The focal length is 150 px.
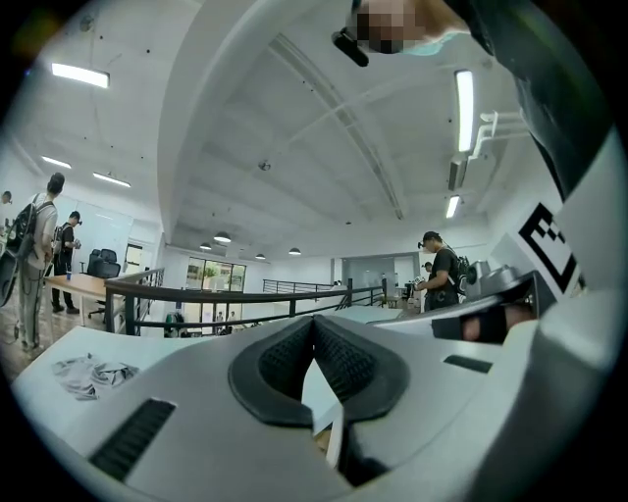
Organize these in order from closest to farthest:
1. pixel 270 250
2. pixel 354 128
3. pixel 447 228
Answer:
pixel 354 128, pixel 447 228, pixel 270 250

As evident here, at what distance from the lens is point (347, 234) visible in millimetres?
6075

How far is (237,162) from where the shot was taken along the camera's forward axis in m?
2.940

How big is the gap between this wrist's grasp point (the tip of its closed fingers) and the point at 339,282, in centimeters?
653.6

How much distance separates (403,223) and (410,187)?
1859 millimetres

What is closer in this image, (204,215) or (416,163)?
(416,163)

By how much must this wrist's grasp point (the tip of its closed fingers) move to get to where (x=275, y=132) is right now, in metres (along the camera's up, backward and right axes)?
(2.105, -2.136, -0.654)

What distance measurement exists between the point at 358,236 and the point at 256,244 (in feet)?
16.750

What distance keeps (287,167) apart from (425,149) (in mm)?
2929

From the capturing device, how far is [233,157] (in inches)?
109.77

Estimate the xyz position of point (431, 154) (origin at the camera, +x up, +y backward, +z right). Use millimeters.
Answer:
(1824, -2163, 2373)

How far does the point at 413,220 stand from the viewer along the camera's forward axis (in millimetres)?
4685

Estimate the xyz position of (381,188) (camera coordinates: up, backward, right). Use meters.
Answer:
(1.455, -3.386, 1.761)

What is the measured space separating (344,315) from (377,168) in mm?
2851

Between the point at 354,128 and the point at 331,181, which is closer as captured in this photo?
the point at 354,128

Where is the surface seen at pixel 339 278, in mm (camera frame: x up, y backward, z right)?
(-1443, -6394, 1231)

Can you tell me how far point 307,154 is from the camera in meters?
2.768

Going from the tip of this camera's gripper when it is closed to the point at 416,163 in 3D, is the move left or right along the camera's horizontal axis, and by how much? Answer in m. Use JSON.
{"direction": "right", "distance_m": 2.231}

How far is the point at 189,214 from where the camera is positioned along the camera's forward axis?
5.054 meters

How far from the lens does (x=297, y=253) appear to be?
244.80 inches

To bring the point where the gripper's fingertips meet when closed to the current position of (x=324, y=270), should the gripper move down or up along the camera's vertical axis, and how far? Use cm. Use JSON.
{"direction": "down", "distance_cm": 100.6}

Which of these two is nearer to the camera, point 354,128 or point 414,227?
point 354,128

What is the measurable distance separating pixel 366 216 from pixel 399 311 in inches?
164.31

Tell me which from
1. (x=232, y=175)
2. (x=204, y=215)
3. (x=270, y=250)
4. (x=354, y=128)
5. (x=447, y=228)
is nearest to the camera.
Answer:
(x=354, y=128)

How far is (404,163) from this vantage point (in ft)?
8.492

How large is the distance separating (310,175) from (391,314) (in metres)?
3.331

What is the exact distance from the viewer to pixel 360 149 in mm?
2246
